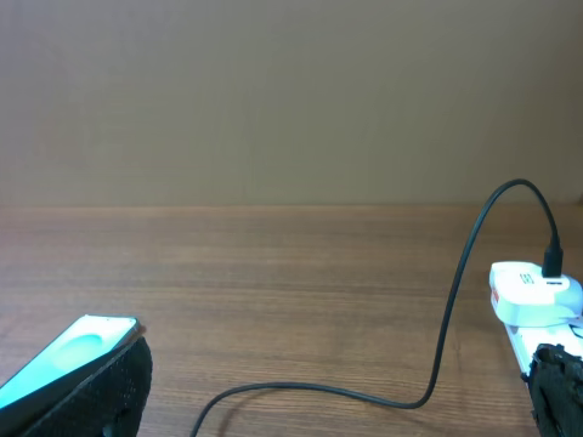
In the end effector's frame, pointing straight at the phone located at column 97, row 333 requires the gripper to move down.
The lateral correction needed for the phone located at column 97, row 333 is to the left.
